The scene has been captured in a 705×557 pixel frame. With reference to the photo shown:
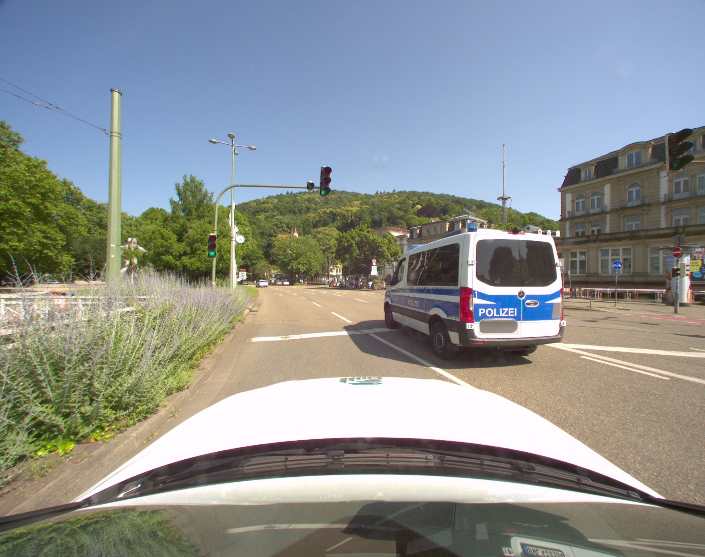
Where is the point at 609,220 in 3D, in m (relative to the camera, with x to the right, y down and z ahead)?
(32.99, -7.29, 34.53)

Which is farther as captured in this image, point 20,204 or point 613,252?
point 613,252

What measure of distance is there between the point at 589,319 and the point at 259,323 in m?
13.9

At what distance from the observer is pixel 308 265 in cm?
7537

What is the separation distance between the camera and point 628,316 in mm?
13130

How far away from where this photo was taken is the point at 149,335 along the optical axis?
2998mm

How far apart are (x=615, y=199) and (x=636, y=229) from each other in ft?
14.7

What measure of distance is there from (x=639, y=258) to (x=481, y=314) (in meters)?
36.4

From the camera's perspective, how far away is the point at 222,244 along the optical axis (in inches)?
1477

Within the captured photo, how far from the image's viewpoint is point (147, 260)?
35.1 metres

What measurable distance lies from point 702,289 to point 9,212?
207ft

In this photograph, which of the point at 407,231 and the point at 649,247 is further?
the point at 407,231

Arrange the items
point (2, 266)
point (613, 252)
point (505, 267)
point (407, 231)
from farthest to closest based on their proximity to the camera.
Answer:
point (407, 231)
point (613, 252)
point (2, 266)
point (505, 267)

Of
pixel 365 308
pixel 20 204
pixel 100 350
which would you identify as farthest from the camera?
pixel 20 204

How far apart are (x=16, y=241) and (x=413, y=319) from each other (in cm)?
3416

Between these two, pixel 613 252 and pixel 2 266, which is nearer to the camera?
pixel 2 266

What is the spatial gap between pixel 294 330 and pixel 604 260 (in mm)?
43760

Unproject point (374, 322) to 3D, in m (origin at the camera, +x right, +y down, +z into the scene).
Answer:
(0.62, 1.59, 9.40)

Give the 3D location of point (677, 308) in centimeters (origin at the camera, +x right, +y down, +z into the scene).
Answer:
(2109, 202, 1738)

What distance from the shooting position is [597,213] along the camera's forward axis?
35197 millimetres

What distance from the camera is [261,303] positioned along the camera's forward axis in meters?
17.8

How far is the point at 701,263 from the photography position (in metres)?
20.1

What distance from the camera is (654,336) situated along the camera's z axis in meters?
7.73
